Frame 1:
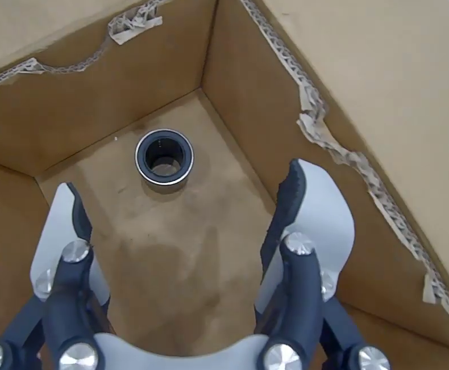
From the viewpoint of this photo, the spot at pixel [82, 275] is 8 cm away.
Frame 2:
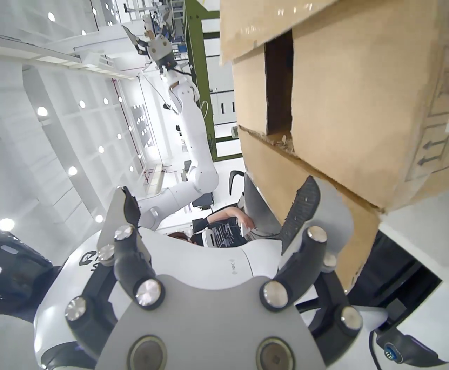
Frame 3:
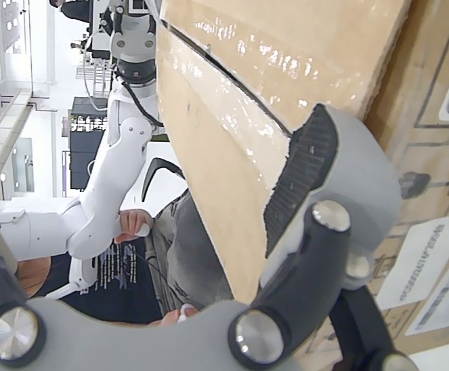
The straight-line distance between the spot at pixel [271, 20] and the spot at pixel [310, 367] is 16 cm.
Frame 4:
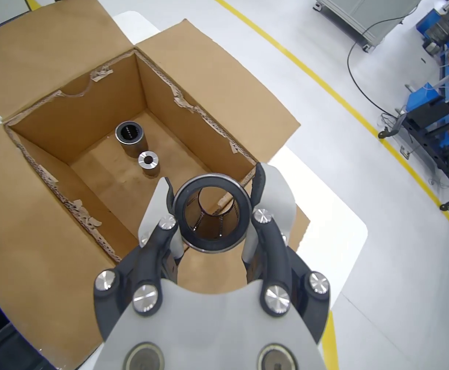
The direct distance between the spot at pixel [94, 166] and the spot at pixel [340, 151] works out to 167 cm.
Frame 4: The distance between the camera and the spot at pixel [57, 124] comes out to 26 cm.
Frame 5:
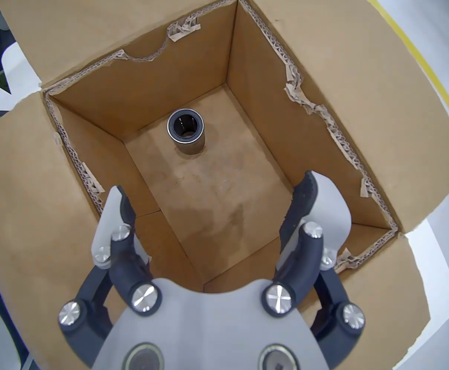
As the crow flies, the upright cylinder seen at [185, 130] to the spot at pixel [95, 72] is 14 cm.
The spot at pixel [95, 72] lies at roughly 16 cm from the camera.
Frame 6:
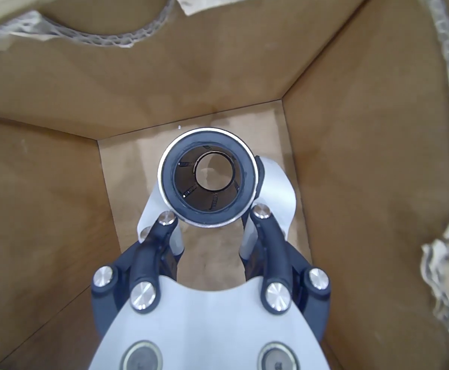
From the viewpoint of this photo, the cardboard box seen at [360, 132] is 10 cm away.
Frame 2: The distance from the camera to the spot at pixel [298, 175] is 18 cm.
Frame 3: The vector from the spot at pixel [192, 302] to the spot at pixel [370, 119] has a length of 90 cm.
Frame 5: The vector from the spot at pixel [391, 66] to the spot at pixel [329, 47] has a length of 7 cm.
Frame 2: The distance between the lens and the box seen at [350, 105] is 11 cm.
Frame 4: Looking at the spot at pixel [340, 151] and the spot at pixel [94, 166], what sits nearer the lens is the spot at pixel [94, 166].
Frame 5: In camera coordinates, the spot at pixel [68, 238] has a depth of 14 cm.
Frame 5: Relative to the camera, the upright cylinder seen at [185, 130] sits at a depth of 28 cm.
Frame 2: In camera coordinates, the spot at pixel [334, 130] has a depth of 12 cm.
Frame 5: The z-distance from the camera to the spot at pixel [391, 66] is 16 cm.
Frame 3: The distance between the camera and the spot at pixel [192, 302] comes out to 93 cm.
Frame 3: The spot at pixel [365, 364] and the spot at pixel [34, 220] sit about 59 cm from each other.
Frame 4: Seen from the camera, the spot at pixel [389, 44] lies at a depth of 238 cm.
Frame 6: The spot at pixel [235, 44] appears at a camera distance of 9 cm.
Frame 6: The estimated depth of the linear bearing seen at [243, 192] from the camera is 9 cm.
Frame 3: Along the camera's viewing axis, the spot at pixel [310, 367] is 17 cm out.
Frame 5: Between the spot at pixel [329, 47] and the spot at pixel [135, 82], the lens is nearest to the spot at pixel [329, 47].
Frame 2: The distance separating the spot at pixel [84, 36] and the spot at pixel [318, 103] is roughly 649 cm.
